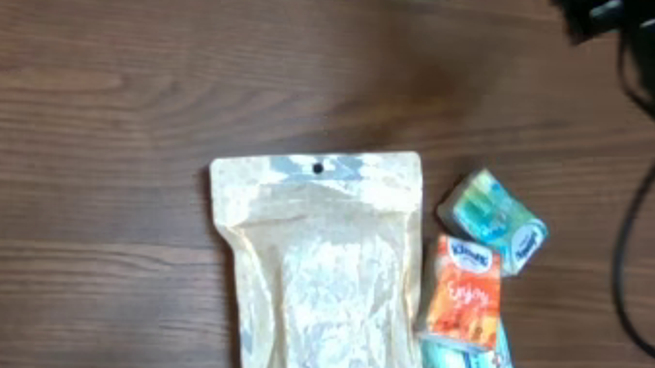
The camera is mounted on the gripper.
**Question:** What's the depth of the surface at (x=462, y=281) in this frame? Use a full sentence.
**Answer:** The surface at (x=462, y=281) has a depth from the camera of 45.2 centimetres.

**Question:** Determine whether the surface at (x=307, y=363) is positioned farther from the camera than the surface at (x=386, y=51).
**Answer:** No.

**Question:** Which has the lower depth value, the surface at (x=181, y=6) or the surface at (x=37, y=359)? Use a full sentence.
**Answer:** Comparing how far the surface at (x=181, y=6) and the surface at (x=37, y=359) are from the camera, the nearer is the surface at (x=37, y=359).

